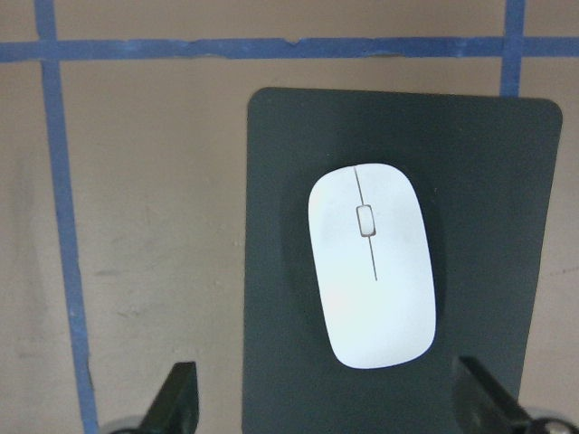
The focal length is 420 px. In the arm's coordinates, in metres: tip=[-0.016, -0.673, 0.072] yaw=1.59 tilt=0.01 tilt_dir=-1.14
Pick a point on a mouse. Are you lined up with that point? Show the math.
Mouse: at (371, 250)
Going straight down, the gripper lands at: (313, 302)
Error right in the picture: about 0.028 m
Error up in the picture: about 0.033 m
Picture right, in the arm's axes = (cos(yaw), sin(yaw)) = (cos(1.59), sin(1.59)) = (-0.019, 1.000)
Picture up, in the arm's axes = (-sin(yaw), cos(yaw)) = (-1.000, -0.019)
Move = error right * picture right + error up * picture up = 0.028 * (-0.019, 1.000) + 0.033 * (-1.000, -0.019) = (-0.034, 0.027) m
New position = tip + move = (-0.016, -0.673) + (-0.034, 0.027) = (-0.050, -0.646) m
Distance to move = sqrt((-0.034)^2 + 0.027^2) = 0.043 m
Lined up (within 0.02 m)? 0.043 >= 0.02, so no
